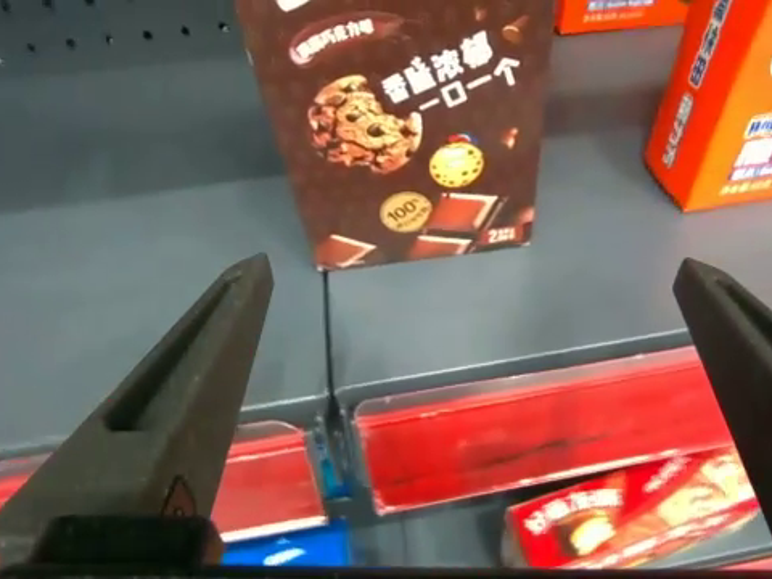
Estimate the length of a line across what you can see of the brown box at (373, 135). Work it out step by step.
Physical size ~ 9.2 cm
Edges: (277, 135), (541, 135)
Size in the image = 541 - 277 = 264 px
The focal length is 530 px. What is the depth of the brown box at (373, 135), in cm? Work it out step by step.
Depth = focal length * physical size / size in the image = 530 * 9.2 / 264 = 18.5 cm
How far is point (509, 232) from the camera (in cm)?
22.3
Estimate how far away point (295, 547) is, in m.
0.414
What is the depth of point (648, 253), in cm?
22.6
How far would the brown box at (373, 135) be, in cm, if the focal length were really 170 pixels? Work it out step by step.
Depth = focal length * physical size / size in the image = 170 * 9.2 / 264 = 5.9 cm
